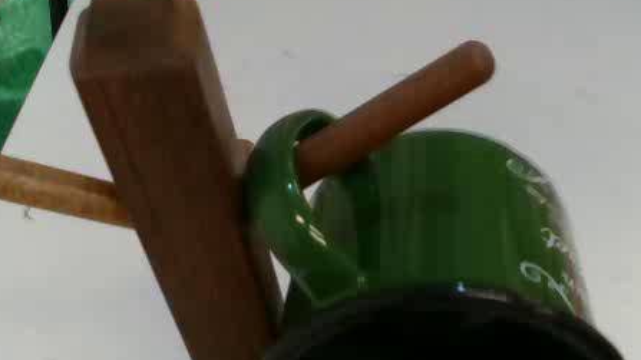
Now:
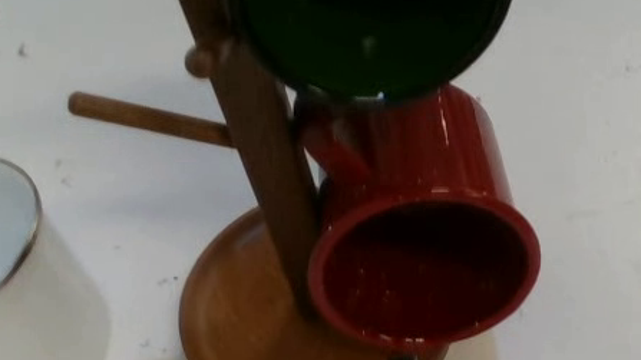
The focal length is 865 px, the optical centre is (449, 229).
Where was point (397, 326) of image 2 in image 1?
out of view
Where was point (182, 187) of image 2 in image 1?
out of view
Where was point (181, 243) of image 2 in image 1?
out of view
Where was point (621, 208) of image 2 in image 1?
out of view
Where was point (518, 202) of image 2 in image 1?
out of view
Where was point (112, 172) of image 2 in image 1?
out of view
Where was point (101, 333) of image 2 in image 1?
out of view
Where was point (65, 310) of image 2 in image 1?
out of view
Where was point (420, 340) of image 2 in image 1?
out of view
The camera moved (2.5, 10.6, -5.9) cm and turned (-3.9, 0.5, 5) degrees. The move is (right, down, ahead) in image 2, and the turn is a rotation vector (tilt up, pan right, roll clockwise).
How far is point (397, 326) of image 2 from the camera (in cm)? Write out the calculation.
Match in image 1: out of view, so can't triangulate
Depth ≈ 40.6 cm
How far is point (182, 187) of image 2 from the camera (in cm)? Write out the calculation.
Match in image 1: out of view, so can't triangulate
Depth ≈ 53.8 cm
